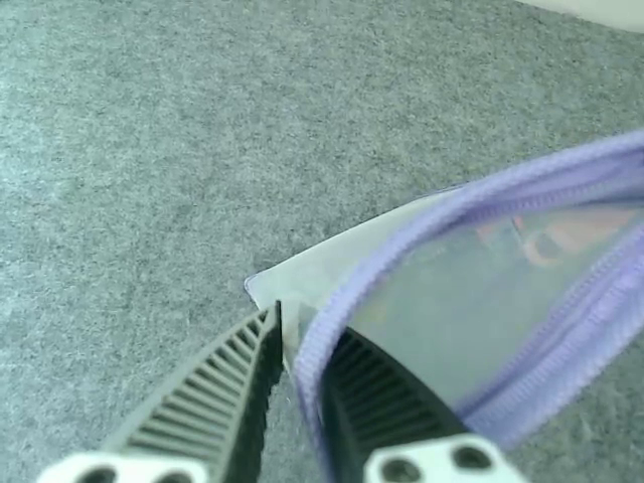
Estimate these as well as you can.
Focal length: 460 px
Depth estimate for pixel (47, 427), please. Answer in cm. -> Approximately 20.8 cm.
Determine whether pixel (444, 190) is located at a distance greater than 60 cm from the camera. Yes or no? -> No.
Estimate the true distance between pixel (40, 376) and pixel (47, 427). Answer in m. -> Around 0.023 m, point to point.
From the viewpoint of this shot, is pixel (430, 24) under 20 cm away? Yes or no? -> No.
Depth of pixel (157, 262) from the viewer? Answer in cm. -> About 23.9 cm.
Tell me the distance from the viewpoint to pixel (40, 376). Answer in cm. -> I'd estimate 21.3 cm.
